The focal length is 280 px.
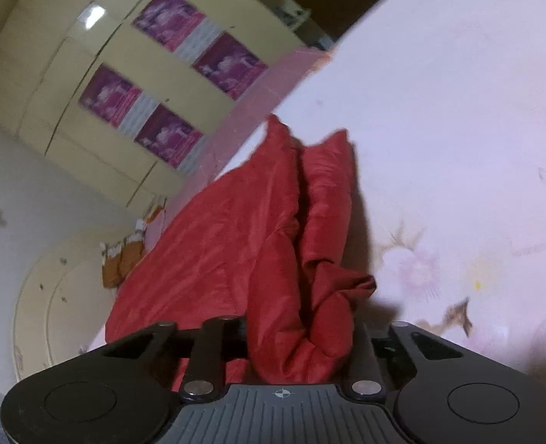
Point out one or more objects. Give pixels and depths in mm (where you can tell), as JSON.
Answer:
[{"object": "floral bedspread", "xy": [473, 162], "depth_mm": 129}, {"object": "curved cream headboard", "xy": [45, 296], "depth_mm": 1187}, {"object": "red jacket", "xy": [245, 239]}]

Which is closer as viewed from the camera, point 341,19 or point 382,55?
point 382,55

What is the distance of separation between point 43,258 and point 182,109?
1.457 m

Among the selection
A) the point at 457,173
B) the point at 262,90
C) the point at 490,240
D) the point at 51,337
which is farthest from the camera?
the point at 262,90

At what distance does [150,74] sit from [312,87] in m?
1.972

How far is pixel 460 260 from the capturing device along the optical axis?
0.367ft

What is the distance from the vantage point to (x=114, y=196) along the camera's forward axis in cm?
221.4

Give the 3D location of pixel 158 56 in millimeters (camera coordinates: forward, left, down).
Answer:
(1742, 849, -1227)

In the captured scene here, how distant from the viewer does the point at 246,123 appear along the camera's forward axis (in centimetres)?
142.0

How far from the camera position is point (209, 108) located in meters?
2.069

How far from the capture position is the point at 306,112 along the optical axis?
327 mm

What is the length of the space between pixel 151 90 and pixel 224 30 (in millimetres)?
699

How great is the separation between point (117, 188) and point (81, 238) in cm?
63.6

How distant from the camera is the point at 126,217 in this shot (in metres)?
2.208

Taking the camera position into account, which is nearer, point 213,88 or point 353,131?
point 353,131

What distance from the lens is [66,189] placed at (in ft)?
6.103

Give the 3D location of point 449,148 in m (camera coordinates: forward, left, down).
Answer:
(0.147, -0.107, -0.047)

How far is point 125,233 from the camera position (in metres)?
2.070
